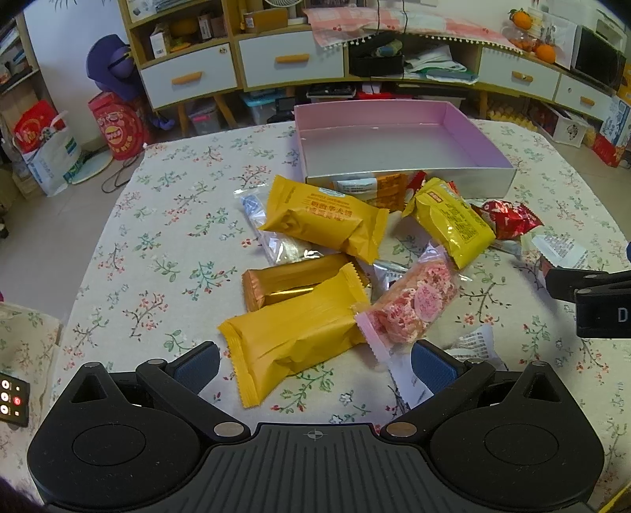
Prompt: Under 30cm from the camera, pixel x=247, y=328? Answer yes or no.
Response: Yes

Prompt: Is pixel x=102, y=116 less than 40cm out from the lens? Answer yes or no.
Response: No

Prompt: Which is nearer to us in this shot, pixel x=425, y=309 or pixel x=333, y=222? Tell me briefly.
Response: It looks like pixel x=425, y=309 is nearer.

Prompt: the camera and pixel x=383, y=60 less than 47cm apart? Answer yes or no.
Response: No

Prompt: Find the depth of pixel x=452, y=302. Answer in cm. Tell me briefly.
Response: Pixel x=452, y=302 sits about 22.8cm away.

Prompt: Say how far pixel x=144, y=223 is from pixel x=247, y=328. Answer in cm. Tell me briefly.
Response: Estimated: 23.4cm.

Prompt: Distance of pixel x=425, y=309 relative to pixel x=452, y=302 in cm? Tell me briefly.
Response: Close to 5.0cm.

